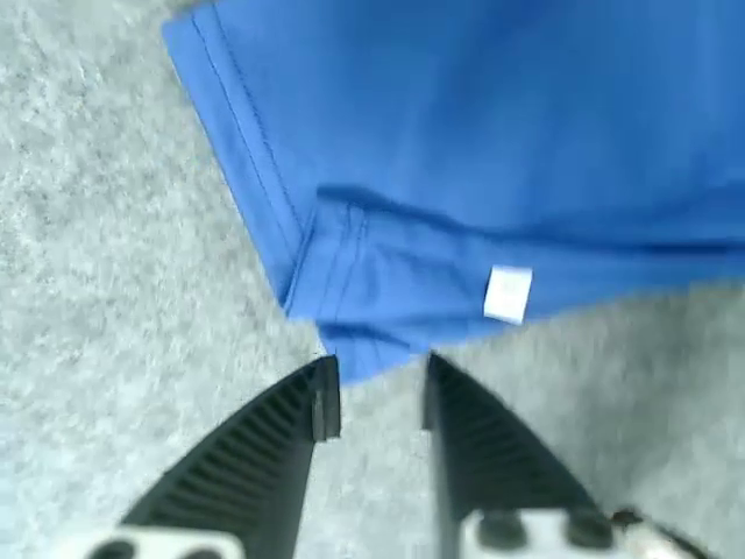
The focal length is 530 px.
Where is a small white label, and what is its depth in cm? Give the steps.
Location: (508, 290)
Opposite edges: (486, 289), (527, 297)
Size in the image = sqrt((527 - 486)^2 + (297 - 289)^2) = 42 px
True size: about 1.6 cm
Distance from the camera = focal length * true size / size in the image = 530 * 1.6 / 42 = 20.2 cm
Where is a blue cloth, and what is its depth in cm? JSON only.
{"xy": [410, 146], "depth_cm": 17.2}
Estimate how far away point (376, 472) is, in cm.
23.9
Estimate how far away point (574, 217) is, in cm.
18.6
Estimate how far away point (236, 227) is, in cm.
18.3
